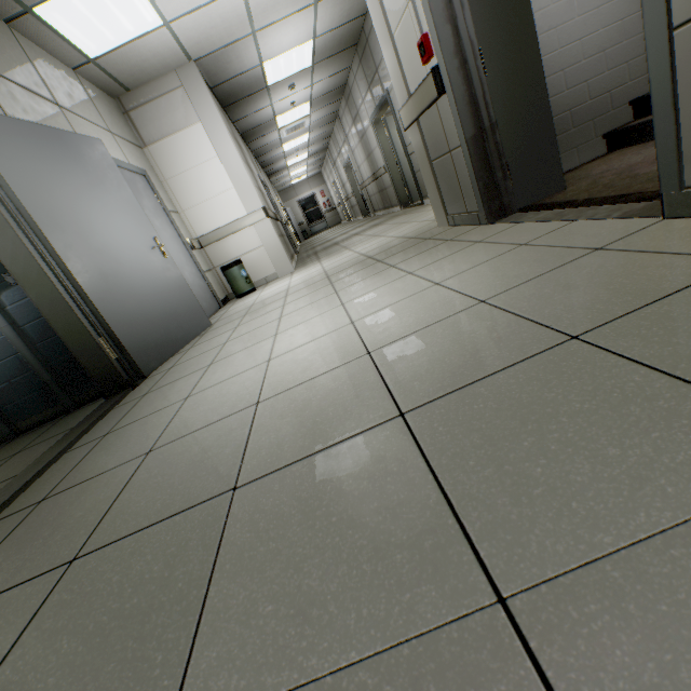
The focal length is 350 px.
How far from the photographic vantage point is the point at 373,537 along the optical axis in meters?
0.63

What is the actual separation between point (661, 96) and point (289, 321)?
2145mm

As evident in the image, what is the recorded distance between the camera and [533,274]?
1.42 meters

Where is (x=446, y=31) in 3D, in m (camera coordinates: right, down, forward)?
(0.66, -2.05, 2.26)

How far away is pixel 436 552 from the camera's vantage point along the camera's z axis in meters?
0.56

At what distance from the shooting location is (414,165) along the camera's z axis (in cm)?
686

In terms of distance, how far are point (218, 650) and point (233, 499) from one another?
1.20 ft

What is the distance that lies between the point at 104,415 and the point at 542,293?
8.62ft

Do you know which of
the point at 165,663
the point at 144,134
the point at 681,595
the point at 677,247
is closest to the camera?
the point at 681,595

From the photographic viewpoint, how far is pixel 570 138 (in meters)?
3.32

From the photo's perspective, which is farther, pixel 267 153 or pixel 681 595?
pixel 267 153

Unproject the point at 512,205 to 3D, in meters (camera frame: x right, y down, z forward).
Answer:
(1.28, -1.07, 2.65)

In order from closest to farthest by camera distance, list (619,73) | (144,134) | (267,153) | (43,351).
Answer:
(43,351), (619,73), (144,134), (267,153)

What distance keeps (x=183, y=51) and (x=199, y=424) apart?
224 inches

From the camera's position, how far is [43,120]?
3.13m

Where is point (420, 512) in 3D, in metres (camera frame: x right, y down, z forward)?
(0.14, 0.31, 0.64)

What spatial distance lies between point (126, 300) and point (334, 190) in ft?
61.6

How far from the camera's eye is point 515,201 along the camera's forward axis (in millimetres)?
2662

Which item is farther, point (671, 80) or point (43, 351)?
point (43, 351)

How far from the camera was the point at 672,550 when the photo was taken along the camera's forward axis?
0.43 meters

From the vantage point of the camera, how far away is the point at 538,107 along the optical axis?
7.97 ft

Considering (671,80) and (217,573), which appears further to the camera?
(671,80)

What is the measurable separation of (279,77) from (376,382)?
7850 mm
